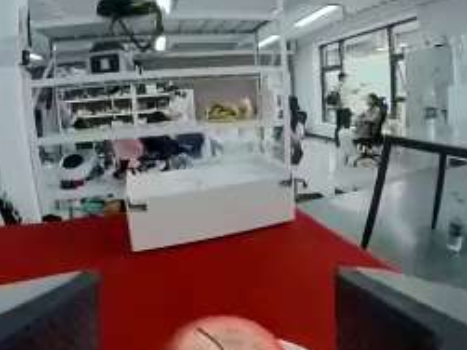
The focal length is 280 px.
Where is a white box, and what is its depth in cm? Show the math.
Pixel: (229, 198)
Endpoints: (130, 214), (290, 184)
Apparent span = √((290 - 130)² + (214 - 184)²) = 163 px
Physical span ≈ 24.0 cm
Distance from the camera = focal length · physical span / apparent span = 280 · 24.0 / 163 = 41.2 cm
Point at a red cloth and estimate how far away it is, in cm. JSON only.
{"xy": [270, 276], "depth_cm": 30.2}
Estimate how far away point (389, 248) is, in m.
1.47
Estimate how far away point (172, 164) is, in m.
2.21
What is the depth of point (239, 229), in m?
0.41
